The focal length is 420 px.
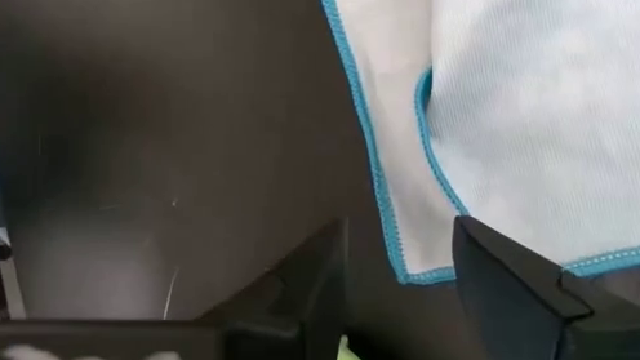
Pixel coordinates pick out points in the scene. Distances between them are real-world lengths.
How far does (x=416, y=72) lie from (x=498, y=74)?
32 mm

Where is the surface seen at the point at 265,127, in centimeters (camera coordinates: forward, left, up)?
(20.1, 2.5, 2.5)

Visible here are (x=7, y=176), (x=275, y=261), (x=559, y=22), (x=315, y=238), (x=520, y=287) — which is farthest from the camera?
(x=7, y=176)

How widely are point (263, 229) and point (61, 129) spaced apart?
0.15 meters

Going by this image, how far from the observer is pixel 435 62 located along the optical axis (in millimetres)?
161

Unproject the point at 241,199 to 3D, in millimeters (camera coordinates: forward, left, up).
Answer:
(214, 38, -9)

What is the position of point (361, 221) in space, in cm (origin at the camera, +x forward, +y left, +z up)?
(18.8, -1.9, -1.8)

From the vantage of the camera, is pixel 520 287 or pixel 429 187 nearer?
pixel 520 287

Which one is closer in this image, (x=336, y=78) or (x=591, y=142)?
(x=591, y=142)

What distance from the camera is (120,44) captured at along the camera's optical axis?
0.756 ft

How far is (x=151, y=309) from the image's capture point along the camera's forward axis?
10.09 inches

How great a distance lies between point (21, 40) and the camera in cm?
26.3

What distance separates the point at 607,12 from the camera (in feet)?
0.44

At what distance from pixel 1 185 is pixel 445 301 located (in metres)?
0.29

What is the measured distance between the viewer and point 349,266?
0.641 feet

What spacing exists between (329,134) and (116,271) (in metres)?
0.16

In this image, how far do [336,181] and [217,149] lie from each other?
0.07m

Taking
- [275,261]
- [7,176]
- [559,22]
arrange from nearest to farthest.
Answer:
[559,22] → [275,261] → [7,176]

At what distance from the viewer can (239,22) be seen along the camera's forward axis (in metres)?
0.20

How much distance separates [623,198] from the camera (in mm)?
141

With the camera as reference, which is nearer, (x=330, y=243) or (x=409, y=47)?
(x=330, y=243)

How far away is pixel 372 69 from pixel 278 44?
0.05 metres

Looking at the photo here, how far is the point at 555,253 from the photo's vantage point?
0.15 metres
